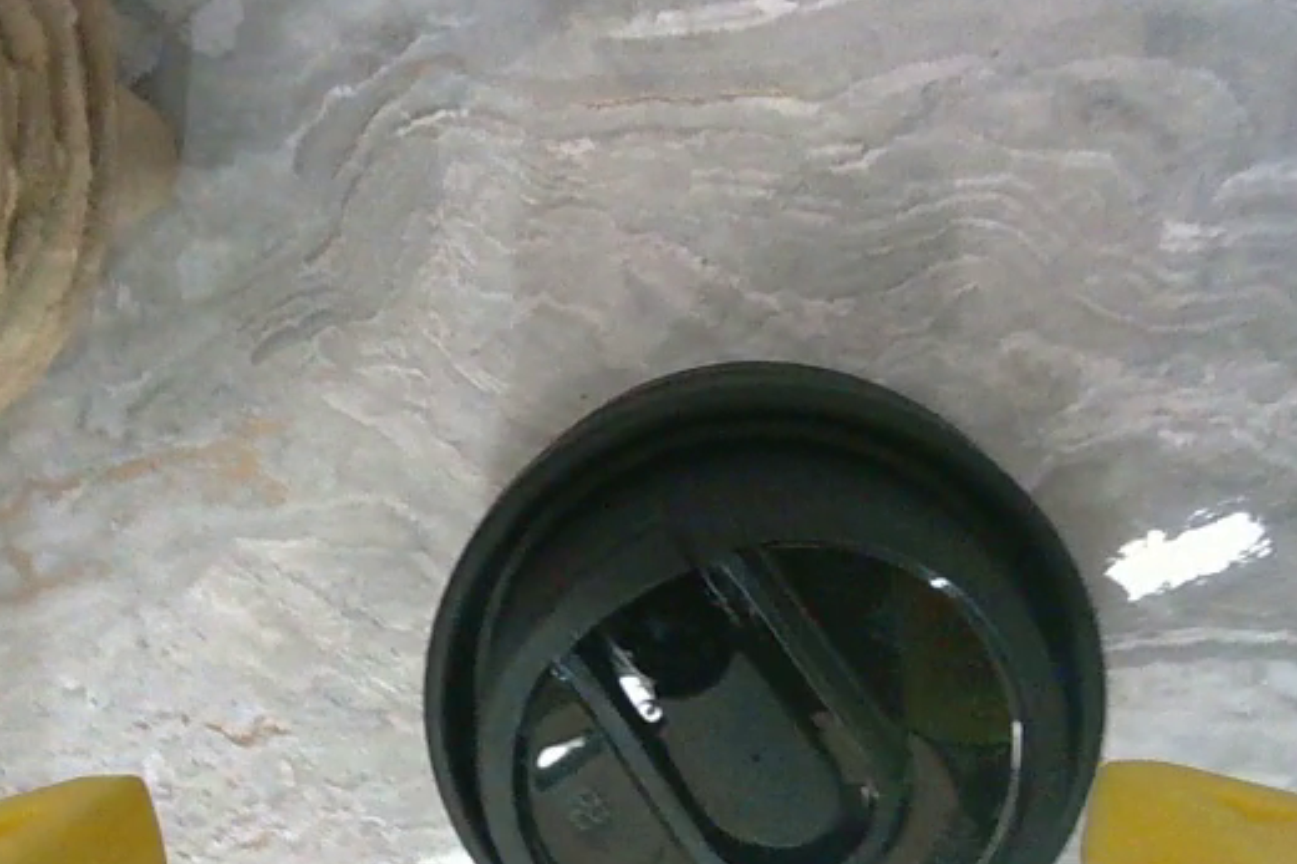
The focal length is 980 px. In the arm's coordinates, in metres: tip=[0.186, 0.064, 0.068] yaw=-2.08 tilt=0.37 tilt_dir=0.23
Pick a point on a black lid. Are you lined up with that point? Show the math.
Black lid: pixel (765, 685)
Spot straight below the gripper: (675, 705)
Error right in the image ≈ 0.010 m
Error up in the image ≈ 0.002 m
Image right, in the arm's axes = (cos(yaw), sin(yaw)) = (cos(-2.08), sin(-2.08)) = (-0.487, -0.873)
Image up, in the arm's axes = (-sin(yaw), cos(yaw)) = (0.873, -0.487)
Move = error right · image right + error up · image up = 0.010 · (-0.487, -0.873) + 0.002 · (0.873, -0.487) = (-0.003, -0.010) m
New position = tip + move = (0.186, 0.064) + (-0.003, -0.010) = (0.183, 0.054) m
Length of the move = √((-0.003)² + (-0.010)²) = 0.010 m
Lined up (within 0.02 m)? 0.010 < 0.02, so yes
